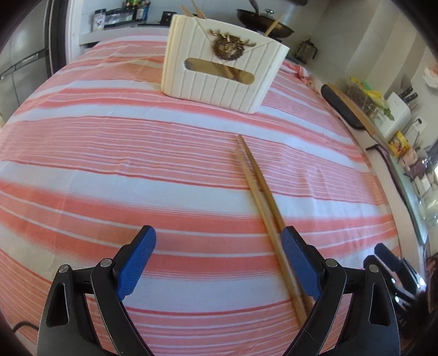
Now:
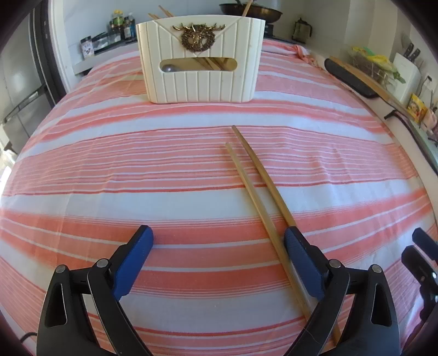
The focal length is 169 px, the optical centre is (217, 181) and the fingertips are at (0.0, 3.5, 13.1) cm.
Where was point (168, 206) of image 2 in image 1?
[183, 197]
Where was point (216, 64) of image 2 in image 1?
[231, 73]
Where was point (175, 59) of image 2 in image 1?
[201, 60]
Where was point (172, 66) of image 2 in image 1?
[189, 64]
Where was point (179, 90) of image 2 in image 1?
[195, 89]
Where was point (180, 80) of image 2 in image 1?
[199, 80]
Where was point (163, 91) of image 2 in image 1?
[180, 86]
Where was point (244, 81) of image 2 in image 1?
[255, 96]
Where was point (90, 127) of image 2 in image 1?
[99, 104]
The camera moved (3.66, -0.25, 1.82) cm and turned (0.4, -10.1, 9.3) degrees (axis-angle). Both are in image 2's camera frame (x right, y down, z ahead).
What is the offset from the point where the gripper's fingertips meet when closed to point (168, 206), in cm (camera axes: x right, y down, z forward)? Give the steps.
Match in image 1: (183, 197)
Lens distortion: small
Without the rotation = (183, 197) rotated by (-0.4, 10.1, -9.3) degrees = (216, 201)
Disparity in x = 216 − 168 = 48 px
Pixels from centre = 216 − 217 = -1 px
Depth = (focal length × move right − pixels from centre × move ahead) / disparity = (169 × 3.66 − (-1) × 1.82) / 48 = (618.54 − (-1.82)) / 48 = 620.36 / 48 = 12.9 cm
Right of the camera ≈ -3.9 cm
Down from the camera ≈ 2.0 cm
From the fingertips = (right, down, depth) − fingertips = (-3.9, 2.0, 12.9) − (0.0, 3.5, 13.1) = (-3.9, -1.5, -0.2) cm
Would the fingertips close on that exact spot? maybe
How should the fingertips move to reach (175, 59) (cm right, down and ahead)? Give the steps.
Match in image 1: (201, 60)
Lens distortion: large, but it mostly cancels out here
Without the rotation = (201, 60) rotated by (-0.4, 10.1, -9.3) degrees = (212, 65)
Disparity in x = 212 − 175 = 37 px
Pixels from centre = 212 − 217 = -5 px
Depth = (focal length × move right − pixels from centre × move ahead) / disparity = (169 × 3.66 − (-5) × 1.82) / 37 = (618.54 − (-9.1)) / 37 = 627.64 / 37 = 17.0 cm
Right of the camera ≈ -5.3 cm
Down from the camera ≈ -15.5 cm
From the fingertips = (right, down, depth) − fingertips = (-5.3, -15.5, 17.0) − (0.0, 3.5, 13.1) = (-5.3, -19.0, 3.9) cm
Would the fingertips close on that exact spot? no
